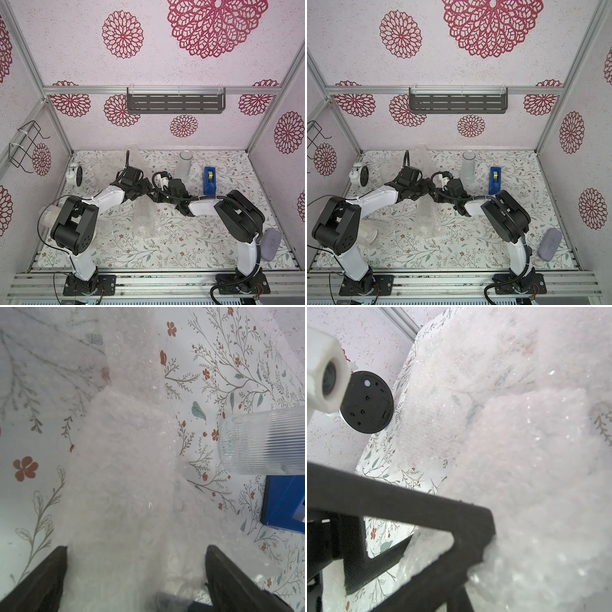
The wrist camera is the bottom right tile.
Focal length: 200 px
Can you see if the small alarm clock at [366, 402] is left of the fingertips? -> Yes.
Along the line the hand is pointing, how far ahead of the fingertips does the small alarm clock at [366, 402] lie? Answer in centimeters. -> 36.3 cm.
